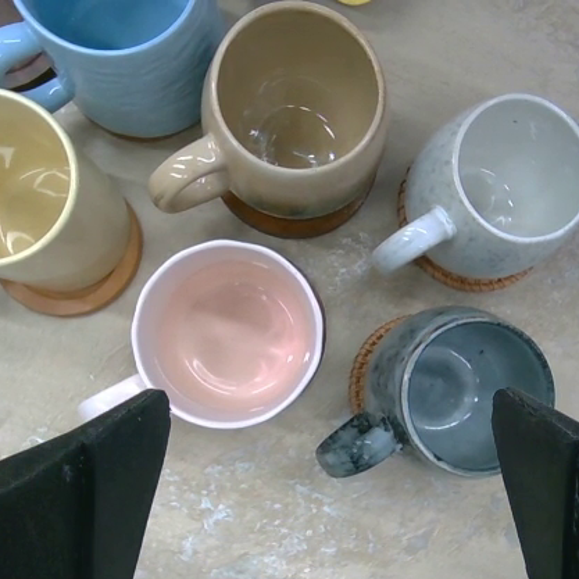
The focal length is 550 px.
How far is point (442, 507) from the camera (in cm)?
36.2
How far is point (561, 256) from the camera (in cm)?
37.7
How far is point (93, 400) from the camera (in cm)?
25.5
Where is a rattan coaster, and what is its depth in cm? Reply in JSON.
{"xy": [61, 304], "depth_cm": 33.1}
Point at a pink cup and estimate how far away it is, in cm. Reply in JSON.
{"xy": [228, 329], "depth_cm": 33.8}
